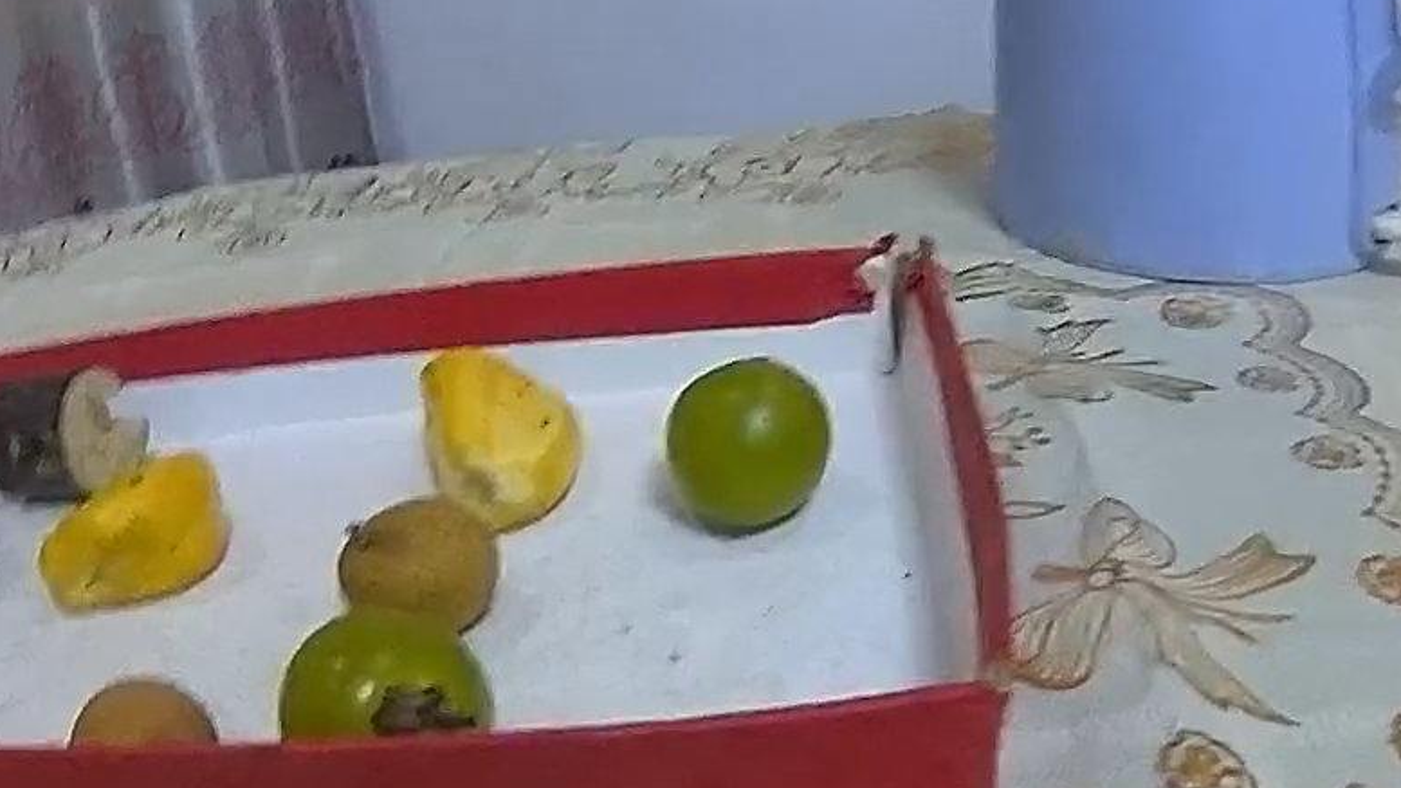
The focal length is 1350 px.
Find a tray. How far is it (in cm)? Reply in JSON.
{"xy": [846, 733], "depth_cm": 17.8}
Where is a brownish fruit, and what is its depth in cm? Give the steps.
Position in the image: (426, 554)
Edge pixels: (346, 539), (496, 577)
Apparent size = √((496 − 346)² + (577 − 539)²) = 155 px
Physical size ≈ 3.0 cm
Depth = focal length × physical size ÷ apparent size = 1350 × 3.0 ÷ 155 = 26.1 cm
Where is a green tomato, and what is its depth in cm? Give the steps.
Position in the image: (375, 668)
Edge pixels: (283, 676), (479, 667)
Apparent size = √((479 − 283)² + (676 − 667)²) = 196 px
Physical size ≈ 3.2 cm
Depth = focal length × physical size ÷ apparent size = 1350 × 3.2 ÷ 196 = 22.0 cm
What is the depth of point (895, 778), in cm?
18.2
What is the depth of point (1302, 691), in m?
0.22
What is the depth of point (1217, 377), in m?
0.34
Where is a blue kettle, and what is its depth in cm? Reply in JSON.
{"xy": [1198, 49], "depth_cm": 37.5}
